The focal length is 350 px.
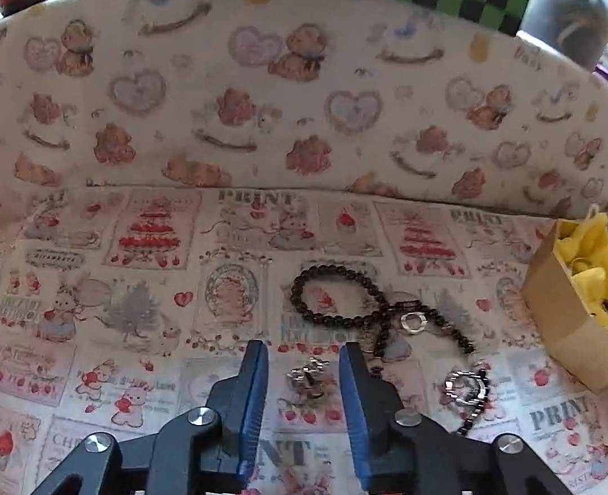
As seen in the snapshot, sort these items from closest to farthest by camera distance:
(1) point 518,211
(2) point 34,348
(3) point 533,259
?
(2) point 34,348 < (3) point 533,259 < (1) point 518,211

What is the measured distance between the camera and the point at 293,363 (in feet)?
0.495

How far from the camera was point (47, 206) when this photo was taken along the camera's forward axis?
0.660 ft

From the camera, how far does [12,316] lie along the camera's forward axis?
0.469ft

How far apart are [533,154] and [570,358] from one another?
0.159 meters

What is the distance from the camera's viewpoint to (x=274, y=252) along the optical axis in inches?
7.76

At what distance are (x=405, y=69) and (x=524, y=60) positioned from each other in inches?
3.42

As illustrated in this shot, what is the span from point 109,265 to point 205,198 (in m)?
0.079

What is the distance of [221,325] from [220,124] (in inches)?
4.70

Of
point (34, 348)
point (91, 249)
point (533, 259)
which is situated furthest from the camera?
point (533, 259)

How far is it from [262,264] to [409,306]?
0.275 feet

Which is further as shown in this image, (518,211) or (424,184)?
(518,211)

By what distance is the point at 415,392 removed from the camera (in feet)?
0.485

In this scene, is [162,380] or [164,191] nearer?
[162,380]

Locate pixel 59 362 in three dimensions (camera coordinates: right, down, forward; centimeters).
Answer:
(-12.0, 5.5, 13.2)

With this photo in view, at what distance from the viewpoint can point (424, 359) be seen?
0.161 metres

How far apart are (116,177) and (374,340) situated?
19.8 centimetres

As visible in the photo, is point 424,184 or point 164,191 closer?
point 164,191

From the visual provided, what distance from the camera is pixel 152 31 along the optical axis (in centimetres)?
14.6

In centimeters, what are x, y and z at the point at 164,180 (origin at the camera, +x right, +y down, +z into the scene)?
(-9.6, -4.7, 22.3)

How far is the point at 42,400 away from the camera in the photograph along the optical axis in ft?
0.378

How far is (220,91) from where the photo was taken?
0.181 m

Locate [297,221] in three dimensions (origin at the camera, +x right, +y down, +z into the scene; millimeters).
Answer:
(-4, -17, 220)
